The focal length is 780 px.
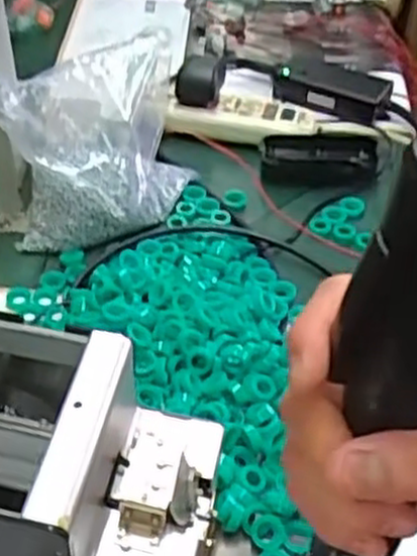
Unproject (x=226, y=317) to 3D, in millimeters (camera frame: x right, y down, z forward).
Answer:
(13, 32, 618)

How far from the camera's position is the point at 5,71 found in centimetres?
62.8

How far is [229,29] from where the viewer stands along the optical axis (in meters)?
0.961

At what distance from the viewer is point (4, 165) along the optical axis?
2.250 feet

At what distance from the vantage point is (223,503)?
1.649ft

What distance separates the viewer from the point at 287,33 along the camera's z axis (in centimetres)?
97.3

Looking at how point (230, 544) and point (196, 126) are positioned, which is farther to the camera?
point (196, 126)

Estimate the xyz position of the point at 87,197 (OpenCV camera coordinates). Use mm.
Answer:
(-105, -68, 672)

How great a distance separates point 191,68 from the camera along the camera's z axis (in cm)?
79.3

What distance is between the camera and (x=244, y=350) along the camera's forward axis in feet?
1.950

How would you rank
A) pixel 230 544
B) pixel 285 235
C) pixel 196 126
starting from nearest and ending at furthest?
pixel 230 544, pixel 285 235, pixel 196 126

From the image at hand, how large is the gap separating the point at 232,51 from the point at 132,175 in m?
0.300

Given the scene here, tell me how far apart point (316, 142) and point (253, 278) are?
193 mm

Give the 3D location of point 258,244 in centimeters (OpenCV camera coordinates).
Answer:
(4.3, -2.8, 70.7)

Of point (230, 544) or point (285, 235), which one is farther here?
point (285, 235)

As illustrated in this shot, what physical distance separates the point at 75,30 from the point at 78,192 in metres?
0.361

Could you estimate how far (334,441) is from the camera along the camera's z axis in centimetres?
26.3

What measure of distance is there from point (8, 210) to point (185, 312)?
8.62 inches

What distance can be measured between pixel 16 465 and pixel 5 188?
0.362 m

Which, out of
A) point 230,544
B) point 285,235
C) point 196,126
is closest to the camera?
point 230,544

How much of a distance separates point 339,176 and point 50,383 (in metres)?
0.419

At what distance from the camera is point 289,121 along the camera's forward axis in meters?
0.813
